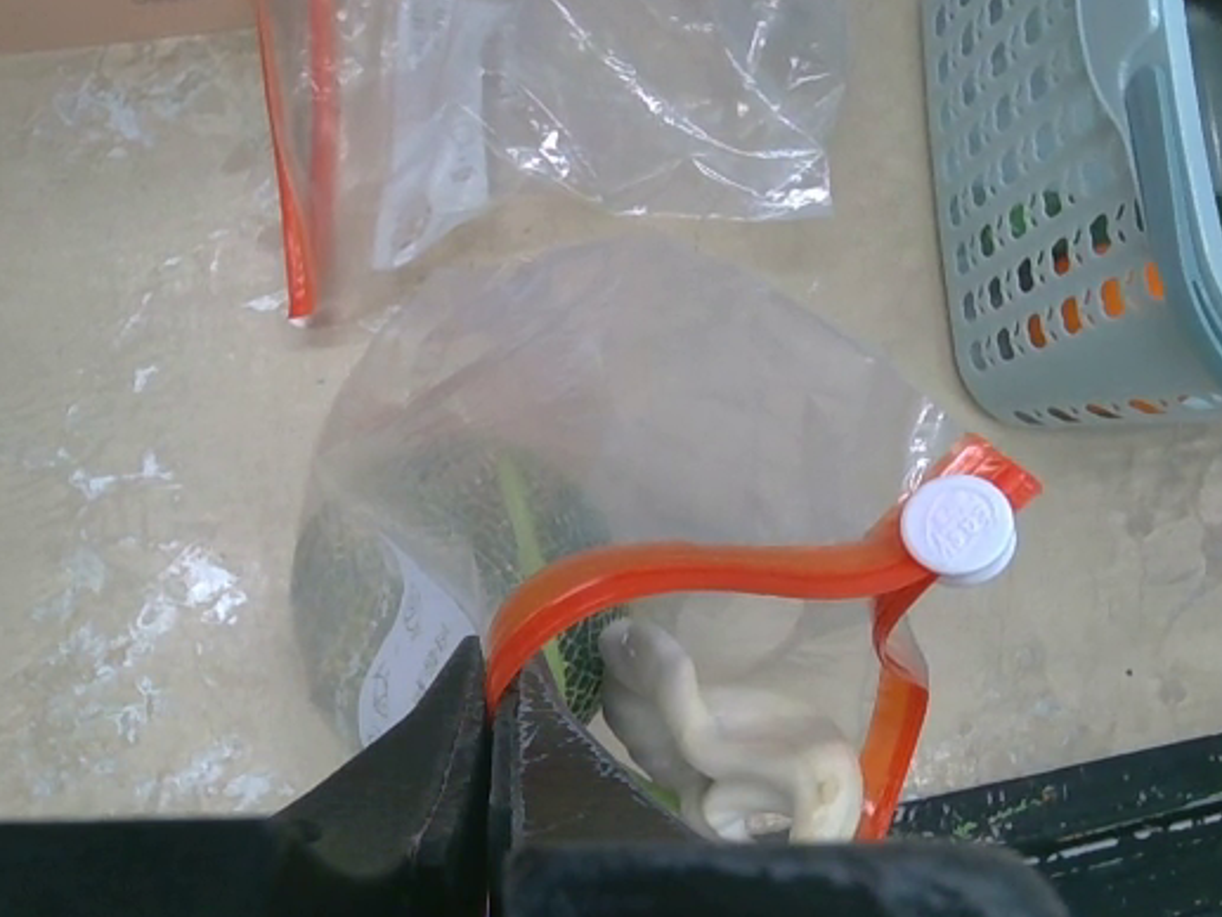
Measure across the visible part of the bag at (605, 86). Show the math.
Actual size ~ 23.7 cm
Edge pixels: (273, 123), (841, 60)
Size in the image = sqrt((841 - 273)**2 + (123 - 60)**2) = 571 px
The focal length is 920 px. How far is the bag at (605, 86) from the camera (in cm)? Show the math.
Distance from the camera = focal length * actual size / size in the image = 920 * 23.7 / 571 = 38.2 cm
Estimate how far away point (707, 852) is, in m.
0.033
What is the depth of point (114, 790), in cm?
37.2
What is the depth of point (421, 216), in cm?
40.0
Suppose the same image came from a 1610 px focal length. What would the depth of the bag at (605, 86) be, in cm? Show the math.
Distance from the camera = focal length * actual size / size in the image = 1610 * 23.7 / 571 = 66.8 cm
